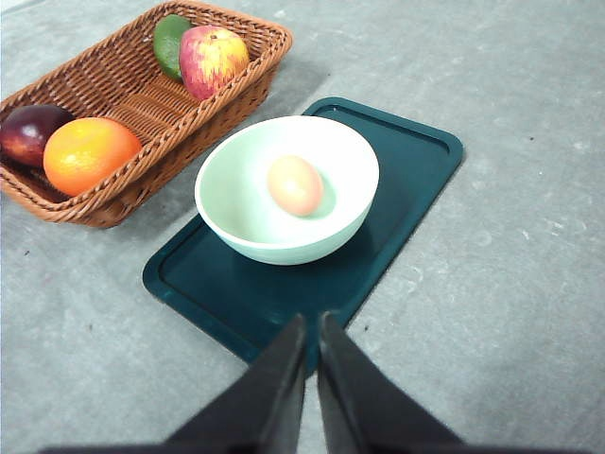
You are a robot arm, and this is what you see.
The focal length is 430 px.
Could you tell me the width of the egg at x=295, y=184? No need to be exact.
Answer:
5 centimeters
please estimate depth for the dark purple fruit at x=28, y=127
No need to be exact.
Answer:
37 centimeters
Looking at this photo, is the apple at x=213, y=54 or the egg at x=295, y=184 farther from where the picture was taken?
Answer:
The apple
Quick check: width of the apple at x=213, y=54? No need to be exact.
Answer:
7 centimeters
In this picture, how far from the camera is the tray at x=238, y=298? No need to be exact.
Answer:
32 centimeters
